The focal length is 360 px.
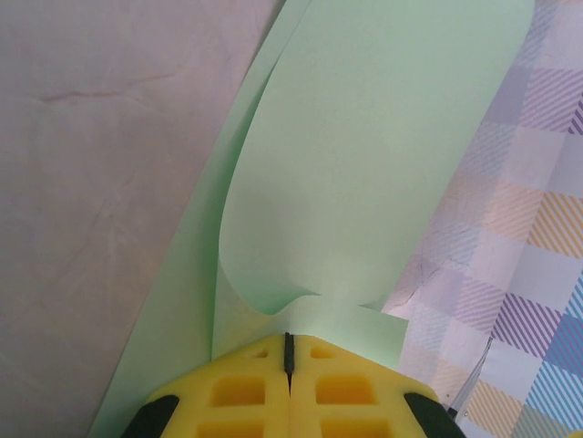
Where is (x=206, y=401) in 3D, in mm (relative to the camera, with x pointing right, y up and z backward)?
(-14, -32, -63)

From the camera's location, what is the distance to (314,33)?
2.67 inches

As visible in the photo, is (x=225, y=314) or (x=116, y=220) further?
(x=225, y=314)

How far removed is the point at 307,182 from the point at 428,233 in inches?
3.93

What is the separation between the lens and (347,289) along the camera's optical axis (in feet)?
0.364

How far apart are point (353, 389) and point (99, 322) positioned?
48 mm

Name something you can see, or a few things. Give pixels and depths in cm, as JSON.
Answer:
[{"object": "marbled tabletop", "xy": [92, 182], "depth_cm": 4.7}, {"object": "mint-green paper sheet", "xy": [364, 164], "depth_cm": 9.6}]

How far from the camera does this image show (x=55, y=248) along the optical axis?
0.046 meters

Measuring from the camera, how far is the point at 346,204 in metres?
0.095

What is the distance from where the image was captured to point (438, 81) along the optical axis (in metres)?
0.111

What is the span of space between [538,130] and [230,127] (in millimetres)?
327

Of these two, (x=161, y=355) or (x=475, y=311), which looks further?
(x=475, y=311)

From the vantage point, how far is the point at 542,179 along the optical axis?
0.426 meters

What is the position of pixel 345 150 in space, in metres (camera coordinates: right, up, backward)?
(0.014, 0.017, -0.087)

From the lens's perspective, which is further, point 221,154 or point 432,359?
point 432,359

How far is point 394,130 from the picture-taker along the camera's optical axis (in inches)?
4.00

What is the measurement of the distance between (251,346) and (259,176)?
0.131ft

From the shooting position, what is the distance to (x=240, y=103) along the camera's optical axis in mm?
60
